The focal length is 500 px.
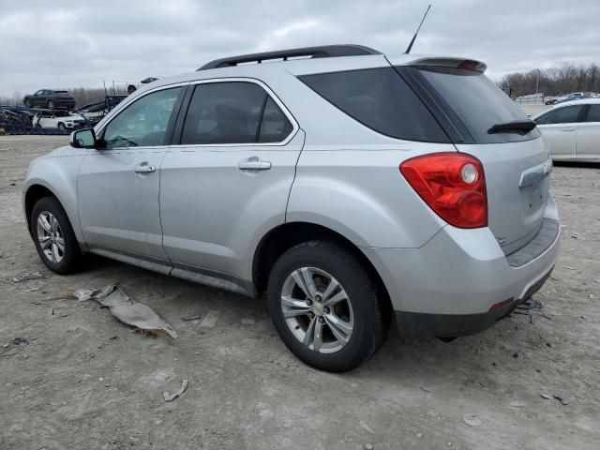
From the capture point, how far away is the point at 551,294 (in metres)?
4.03

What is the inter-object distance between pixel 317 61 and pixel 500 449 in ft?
7.42

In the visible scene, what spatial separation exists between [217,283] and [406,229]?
57.8 inches

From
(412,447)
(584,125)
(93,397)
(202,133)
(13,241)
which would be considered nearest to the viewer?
(412,447)

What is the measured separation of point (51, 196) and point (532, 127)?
4.06 meters

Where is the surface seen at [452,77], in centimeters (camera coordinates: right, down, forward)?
(85, -82, 279)

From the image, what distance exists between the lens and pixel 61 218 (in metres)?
4.47

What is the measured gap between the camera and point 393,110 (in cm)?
259

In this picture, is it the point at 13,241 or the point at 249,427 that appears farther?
the point at 13,241

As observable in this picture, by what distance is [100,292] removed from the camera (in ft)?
13.5

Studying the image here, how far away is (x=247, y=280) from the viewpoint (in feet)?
10.4

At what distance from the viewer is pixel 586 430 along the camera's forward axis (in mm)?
2410

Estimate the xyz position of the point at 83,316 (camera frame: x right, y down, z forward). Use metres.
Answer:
(-1.62, 0.68, 3.76)

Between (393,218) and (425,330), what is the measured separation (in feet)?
1.96

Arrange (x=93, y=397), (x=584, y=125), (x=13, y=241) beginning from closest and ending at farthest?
(x=93, y=397)
(x=13, y=241)
(x=584, y=125)

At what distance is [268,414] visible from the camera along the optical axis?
8.45 ft

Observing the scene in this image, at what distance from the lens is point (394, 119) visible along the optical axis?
2568 millimetres

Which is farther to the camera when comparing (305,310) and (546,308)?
(546,308)

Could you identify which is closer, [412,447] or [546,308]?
[412,447]

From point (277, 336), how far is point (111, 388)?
111 cm

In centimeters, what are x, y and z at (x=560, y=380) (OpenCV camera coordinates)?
(148, 88, 285)

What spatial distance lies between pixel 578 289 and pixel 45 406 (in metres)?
3.96

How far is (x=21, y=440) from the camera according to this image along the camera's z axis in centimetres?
240
